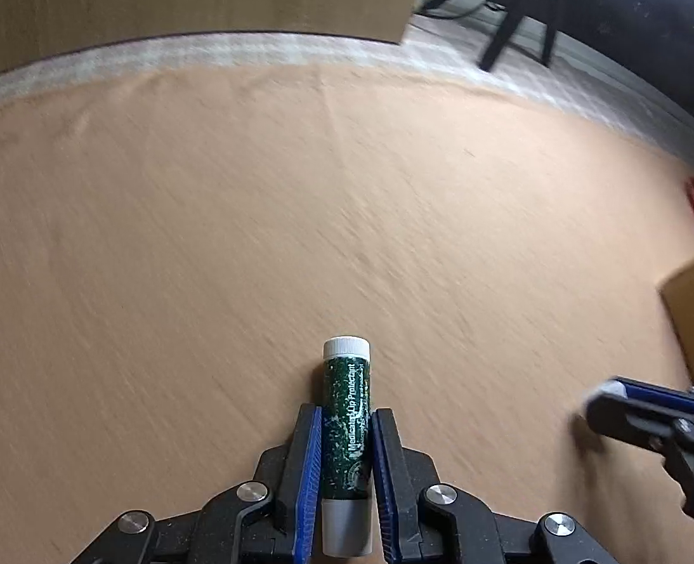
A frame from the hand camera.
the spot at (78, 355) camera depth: 4.5 inches
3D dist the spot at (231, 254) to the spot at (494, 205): 5.5 inches
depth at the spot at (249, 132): 7.2 inches
